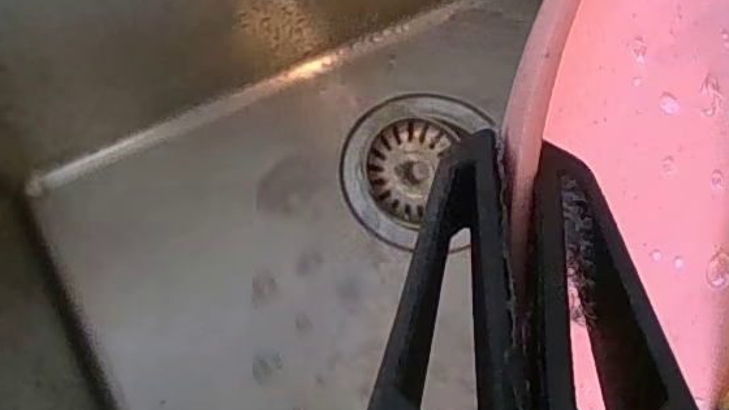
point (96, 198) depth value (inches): 21.9
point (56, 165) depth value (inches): 21.9
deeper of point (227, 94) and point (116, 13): point (227, 94)
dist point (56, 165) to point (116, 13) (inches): 5.2
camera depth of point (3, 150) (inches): 20.3
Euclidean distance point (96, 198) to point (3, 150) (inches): 2.6
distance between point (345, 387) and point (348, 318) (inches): 1.7
